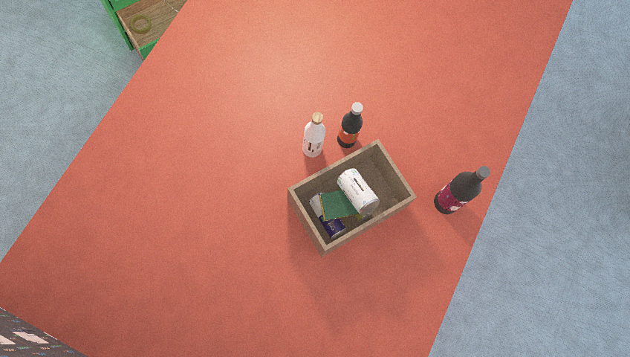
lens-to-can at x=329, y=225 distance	1.4 m.
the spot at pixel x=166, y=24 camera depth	2.5 m.
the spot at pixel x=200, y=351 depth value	1.4 m.
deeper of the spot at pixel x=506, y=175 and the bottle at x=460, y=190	The spot at pixel x=506, y=175.
